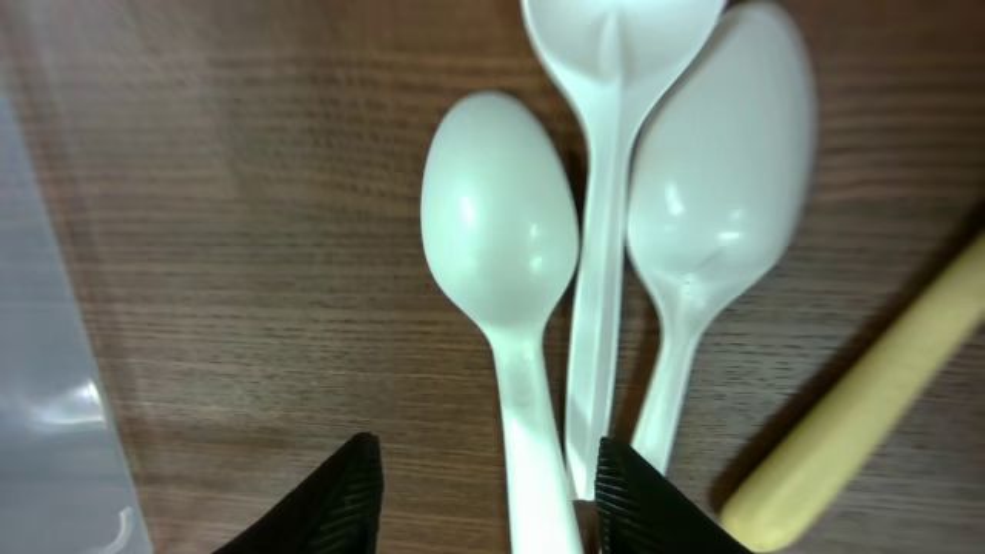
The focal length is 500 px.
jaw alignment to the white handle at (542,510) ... right: 1.5cm and down: 4.6cm
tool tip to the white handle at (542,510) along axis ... 2.8cm
